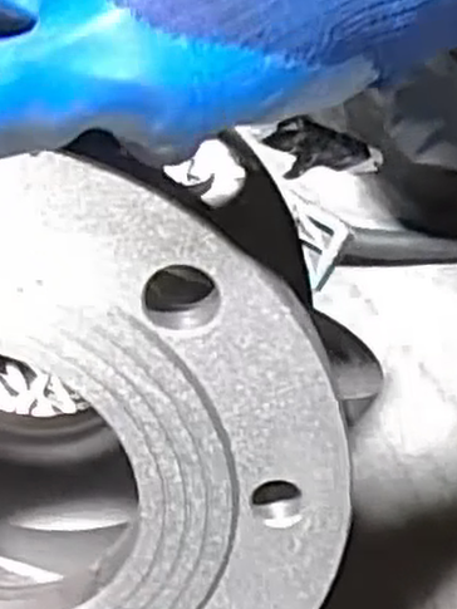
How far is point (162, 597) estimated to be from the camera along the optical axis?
282 millimetres

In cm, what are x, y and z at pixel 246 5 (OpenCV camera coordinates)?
(0.3, -5.8, 18.1)

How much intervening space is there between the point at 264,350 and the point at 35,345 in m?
0.060

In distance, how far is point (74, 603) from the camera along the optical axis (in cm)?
28.9

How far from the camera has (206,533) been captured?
0.270 meters

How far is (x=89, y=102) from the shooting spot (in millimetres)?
182

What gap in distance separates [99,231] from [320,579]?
125 millimetres

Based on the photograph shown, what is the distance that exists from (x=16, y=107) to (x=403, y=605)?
1.745 feet

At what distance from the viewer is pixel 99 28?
0.580 feet

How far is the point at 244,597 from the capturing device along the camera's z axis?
0.931 ft

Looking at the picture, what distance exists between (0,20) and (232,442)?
0.129 m

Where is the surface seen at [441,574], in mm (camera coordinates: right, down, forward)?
(137, 176, 646)

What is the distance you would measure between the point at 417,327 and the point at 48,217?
51.1 cm

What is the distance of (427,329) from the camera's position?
703 millimetres

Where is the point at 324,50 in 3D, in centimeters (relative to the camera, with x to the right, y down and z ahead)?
(1.9, -5.2, 19.1)

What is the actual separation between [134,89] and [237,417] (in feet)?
0.351

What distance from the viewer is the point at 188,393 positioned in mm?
249

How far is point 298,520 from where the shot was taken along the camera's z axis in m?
0.272
